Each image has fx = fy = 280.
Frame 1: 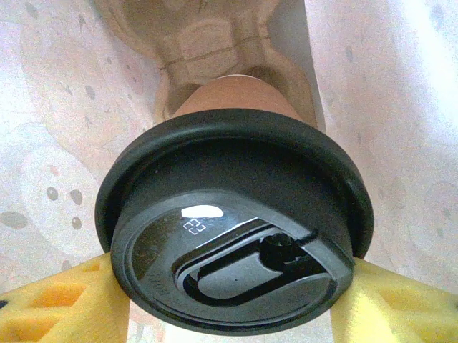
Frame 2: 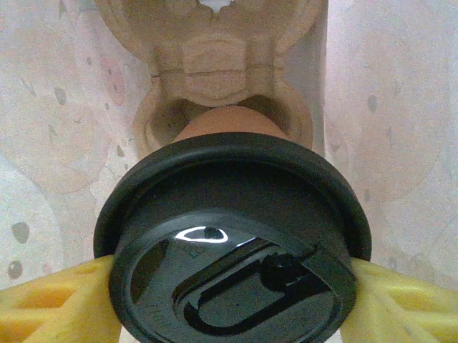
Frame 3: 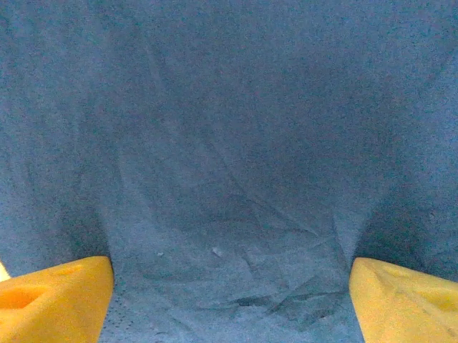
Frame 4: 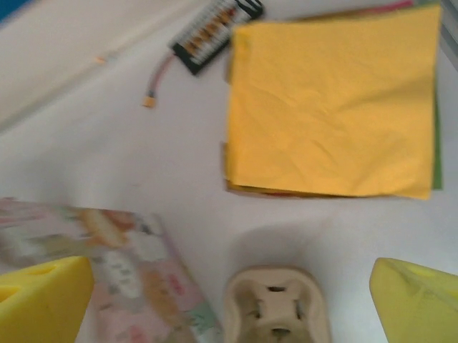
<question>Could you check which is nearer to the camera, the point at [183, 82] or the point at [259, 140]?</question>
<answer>Looking at the point at [183, 82] and the point at [259, 140], what sits nearer the lens is the point at [259, 140].</answer>
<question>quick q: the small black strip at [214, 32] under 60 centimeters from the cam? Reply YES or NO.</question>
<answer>YES.</answer>
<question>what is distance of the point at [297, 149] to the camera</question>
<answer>The range from the camera to the point at [297, 149] is 30.9 centimeters.</answer>
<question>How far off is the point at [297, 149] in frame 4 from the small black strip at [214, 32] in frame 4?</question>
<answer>In the real scene, the small black strip at [214, 32] in frame 4 and the point at [297, 149] in frame 4 are separated by 23.4 centimeters, point to point.</answer>
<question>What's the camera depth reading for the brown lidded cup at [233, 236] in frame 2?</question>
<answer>From the lens, the brown lidded cup at [233, 236] in frame 2 is about 6.9 centimeters away.</answer>
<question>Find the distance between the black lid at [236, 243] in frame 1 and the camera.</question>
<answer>The distance between the camera and the black lid at [236, 243] in frame 1 comes out to 7.3 centimeters.</answer>
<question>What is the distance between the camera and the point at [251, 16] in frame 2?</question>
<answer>The distance between the lens and the point at [251, 16] in frame 2 is 14.0 centimeters.</answer>
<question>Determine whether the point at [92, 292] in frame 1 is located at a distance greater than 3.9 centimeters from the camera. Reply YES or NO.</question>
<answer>YES.</answer>
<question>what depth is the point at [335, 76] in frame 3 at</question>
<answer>The distance between the camera and the point at [335, 76] in frame 3 comes out to 7.8 centimeters.</answer>
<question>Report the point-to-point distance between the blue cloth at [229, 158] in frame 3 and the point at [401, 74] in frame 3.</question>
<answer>The 3D distance between the blue cloth at [229, 158] in frame 3 and the point at [401, 74] in frame 3 comes to 5.4 centimeters.</answer>
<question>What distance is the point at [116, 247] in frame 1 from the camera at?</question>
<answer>Along the camera's viewing axis, the point at [116, 247] in frame 1 is 7.5 centimeters out.</answer>
